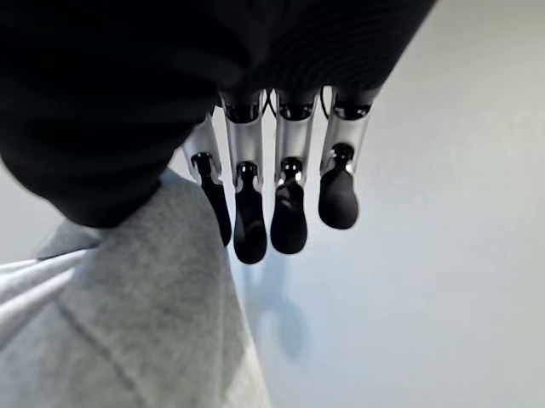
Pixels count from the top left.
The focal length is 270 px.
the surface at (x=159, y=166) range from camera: 7.6 centimetres.
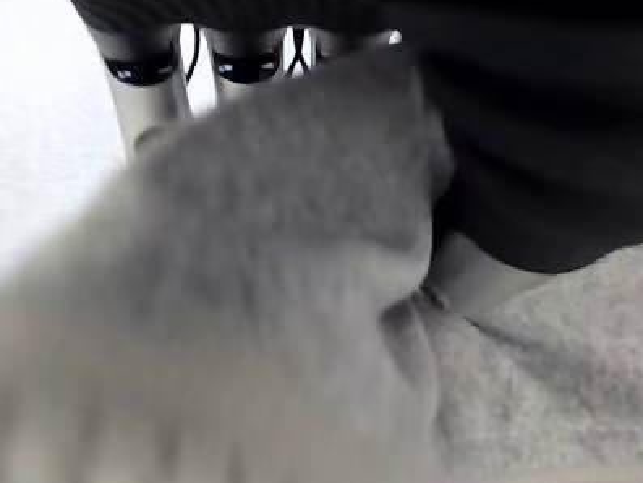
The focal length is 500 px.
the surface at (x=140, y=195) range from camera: 8.3 centimetres.
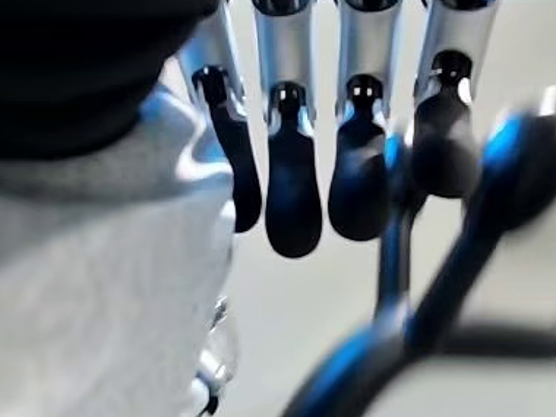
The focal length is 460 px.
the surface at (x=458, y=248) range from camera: 12.8 centimetres.
